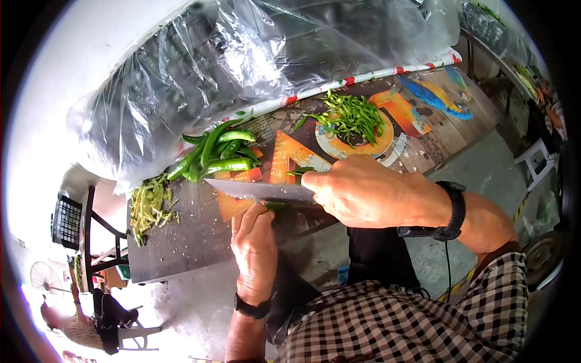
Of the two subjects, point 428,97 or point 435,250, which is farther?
point 435,250

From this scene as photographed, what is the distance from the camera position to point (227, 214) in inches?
12.96

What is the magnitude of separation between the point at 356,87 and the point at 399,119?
0.415ft

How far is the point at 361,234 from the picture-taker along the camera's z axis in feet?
1.59

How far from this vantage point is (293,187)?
0.23 m

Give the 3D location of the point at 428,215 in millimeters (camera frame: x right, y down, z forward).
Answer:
(124, 25, 130)

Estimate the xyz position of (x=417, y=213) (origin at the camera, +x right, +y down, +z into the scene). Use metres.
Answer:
(0.112, 0.023, 0.134)

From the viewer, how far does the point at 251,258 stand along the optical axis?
235mm

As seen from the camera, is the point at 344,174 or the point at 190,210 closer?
the point at 344,174

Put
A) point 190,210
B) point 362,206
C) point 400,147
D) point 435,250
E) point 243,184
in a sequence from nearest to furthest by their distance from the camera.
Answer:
point 362,206
point 243,184
point 400,147
point 190,210
point 435,250

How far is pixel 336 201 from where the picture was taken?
0.17m

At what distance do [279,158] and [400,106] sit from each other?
0.922 feet

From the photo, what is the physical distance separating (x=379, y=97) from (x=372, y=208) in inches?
12.04

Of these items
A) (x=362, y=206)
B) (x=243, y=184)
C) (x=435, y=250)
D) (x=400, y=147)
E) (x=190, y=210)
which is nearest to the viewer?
(x=362, y=206)

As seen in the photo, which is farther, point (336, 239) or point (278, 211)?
point (336, 239)

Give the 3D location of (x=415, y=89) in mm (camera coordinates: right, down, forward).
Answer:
(303, -235, 324)

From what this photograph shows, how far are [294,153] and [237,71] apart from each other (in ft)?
0.67

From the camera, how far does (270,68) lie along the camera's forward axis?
0.28 metres

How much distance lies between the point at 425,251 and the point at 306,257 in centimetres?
69.8

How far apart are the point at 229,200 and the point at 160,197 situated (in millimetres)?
216

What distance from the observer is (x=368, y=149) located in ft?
0.99

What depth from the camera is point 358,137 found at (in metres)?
0.32

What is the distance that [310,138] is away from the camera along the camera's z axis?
13.43 inches
